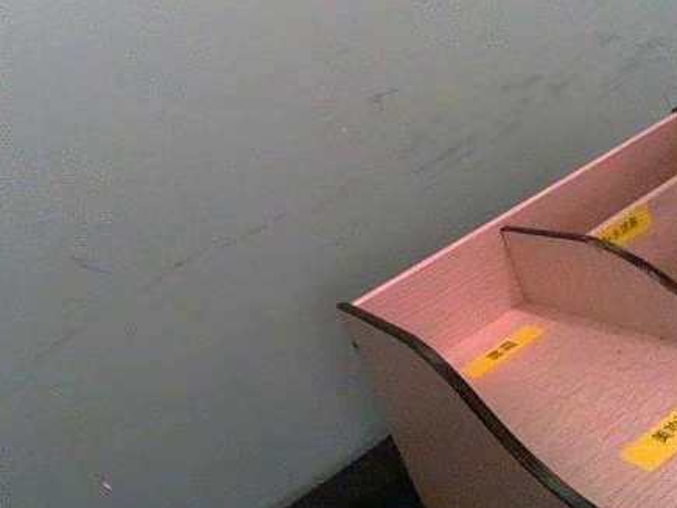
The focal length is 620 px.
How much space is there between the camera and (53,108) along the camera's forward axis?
323mm

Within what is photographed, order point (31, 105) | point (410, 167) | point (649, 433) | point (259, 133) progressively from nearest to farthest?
point (649, 433), point (31, 105), point (259, 133), point (410, 167)

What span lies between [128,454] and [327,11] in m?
0.303

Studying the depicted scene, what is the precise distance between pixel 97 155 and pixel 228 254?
0.098 m

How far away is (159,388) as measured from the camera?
15.26 inches

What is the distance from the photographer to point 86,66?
1.063 feet

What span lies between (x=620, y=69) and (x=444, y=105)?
155 millimetres

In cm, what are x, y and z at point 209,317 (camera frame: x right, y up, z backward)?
(-8.2, -3.9, -38.8)

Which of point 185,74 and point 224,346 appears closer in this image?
point 185,74

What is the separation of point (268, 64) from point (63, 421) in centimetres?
24.8

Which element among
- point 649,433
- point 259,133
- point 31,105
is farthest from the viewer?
point 259,133

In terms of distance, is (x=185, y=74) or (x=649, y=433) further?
(x=185, y=74)

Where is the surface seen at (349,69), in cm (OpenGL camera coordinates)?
(0.7, 11.7, -38.2)

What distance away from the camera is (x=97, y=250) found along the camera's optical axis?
351 mm

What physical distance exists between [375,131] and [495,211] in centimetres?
11.4

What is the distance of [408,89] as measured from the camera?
40.1 centimetres

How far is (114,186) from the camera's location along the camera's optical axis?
346 millimetres

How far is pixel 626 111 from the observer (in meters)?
0.475

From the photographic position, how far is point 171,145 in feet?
1.156

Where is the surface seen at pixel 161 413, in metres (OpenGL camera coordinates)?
(-0.113, -0.101, -0.392)

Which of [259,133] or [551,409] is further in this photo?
[259,133]

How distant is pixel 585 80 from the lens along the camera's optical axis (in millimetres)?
454

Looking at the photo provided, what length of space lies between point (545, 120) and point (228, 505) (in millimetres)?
353
